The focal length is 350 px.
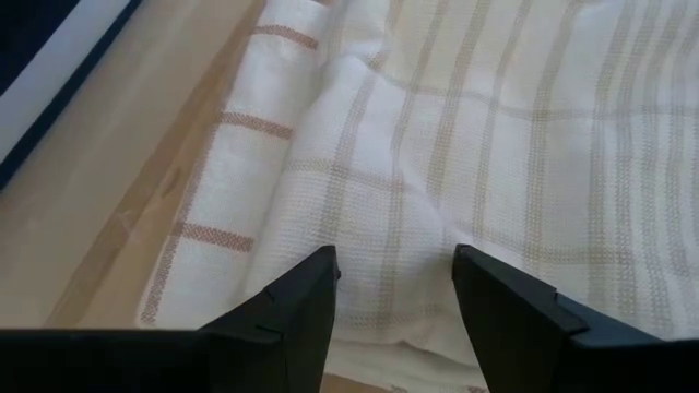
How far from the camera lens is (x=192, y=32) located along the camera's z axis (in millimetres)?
218

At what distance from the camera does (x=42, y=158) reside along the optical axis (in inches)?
7.29

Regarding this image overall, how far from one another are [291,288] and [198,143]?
0.140 meters

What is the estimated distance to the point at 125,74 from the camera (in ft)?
0.673

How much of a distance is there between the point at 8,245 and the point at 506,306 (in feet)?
0.718

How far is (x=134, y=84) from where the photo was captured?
7.97 inches

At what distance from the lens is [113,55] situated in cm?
21.1

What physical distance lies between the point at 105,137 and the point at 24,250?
0.067 metres

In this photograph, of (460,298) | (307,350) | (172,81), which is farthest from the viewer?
(172,81)

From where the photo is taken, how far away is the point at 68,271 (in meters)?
0.162

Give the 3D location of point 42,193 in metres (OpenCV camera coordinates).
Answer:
(-0.158, -0.003, 0.178)

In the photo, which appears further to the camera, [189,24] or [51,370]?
[189,24]

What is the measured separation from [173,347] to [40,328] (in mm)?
171

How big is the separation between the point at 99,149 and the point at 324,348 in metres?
0.174

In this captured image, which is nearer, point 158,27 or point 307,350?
point 307,350

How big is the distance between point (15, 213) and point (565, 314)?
0.768ft

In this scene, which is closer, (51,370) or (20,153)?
(51,370)

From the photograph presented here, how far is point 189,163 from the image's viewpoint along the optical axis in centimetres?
18.2

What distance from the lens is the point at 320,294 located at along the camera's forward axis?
8.0 centimetres

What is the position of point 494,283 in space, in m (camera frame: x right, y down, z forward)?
(0.031, 0.018, 0.078)

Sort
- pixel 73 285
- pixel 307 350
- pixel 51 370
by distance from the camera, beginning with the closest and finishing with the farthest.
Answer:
pixel 51 370 < pixel 307 350 < pixel 73 285

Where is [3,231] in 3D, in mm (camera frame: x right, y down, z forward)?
(-170, 16, 170)

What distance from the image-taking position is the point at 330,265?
0.090 meters
